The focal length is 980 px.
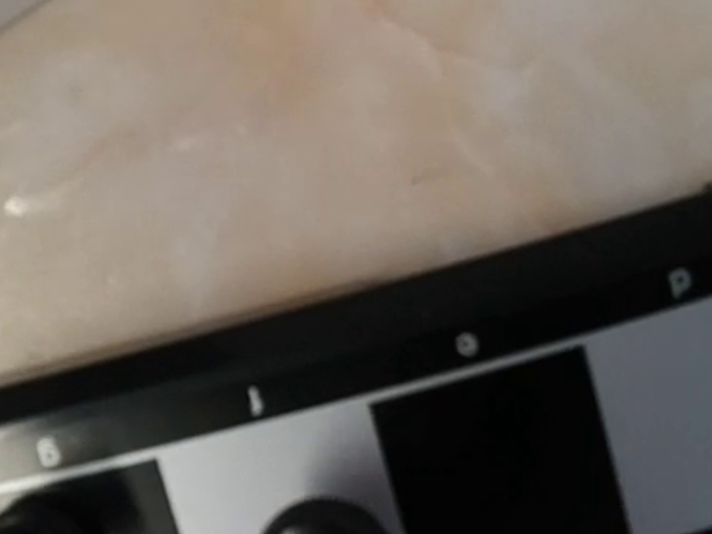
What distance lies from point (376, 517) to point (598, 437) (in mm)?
34

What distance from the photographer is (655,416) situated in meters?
0.14

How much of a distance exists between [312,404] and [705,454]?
0.187 feet

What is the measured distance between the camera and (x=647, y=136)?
0.498 ft

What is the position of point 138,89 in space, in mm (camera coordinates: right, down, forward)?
(-35, -29, 154)

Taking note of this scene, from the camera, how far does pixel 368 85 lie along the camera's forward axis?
15.2 cm

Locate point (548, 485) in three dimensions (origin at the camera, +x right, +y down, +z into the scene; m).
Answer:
(0.028, 0.031, 0.138)

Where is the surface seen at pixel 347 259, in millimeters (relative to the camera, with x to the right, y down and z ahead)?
(-1, -1, 154)

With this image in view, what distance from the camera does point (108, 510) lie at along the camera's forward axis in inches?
5.54

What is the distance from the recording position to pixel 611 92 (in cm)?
15.1

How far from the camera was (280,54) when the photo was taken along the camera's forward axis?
15.3 centimetres

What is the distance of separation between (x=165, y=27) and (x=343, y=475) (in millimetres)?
76

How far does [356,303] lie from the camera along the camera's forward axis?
139 millimetres

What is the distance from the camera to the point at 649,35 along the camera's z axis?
15.1 cm

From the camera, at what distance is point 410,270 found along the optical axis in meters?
0.15

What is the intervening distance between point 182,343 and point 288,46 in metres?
0.05

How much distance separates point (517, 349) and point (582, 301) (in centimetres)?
1.1
